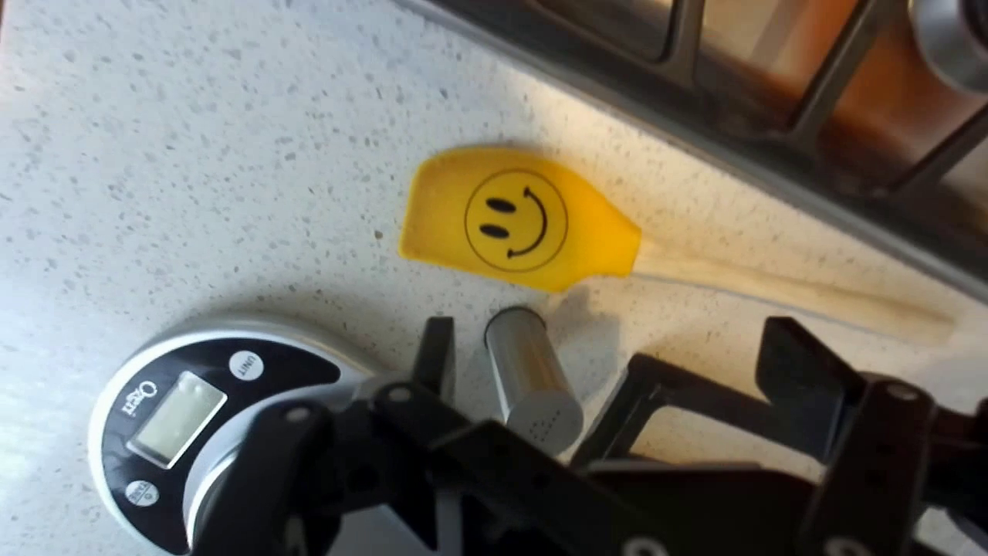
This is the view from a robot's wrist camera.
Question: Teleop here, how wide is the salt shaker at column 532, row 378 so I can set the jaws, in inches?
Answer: Somewhere near 1.2 inches.

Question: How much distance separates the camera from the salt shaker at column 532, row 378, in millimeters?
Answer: Depth: 235 millimeters.

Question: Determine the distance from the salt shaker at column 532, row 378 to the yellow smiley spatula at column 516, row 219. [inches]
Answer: Just about 3.1 inches.

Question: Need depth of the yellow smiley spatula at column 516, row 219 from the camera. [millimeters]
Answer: 269 millimeters or so.

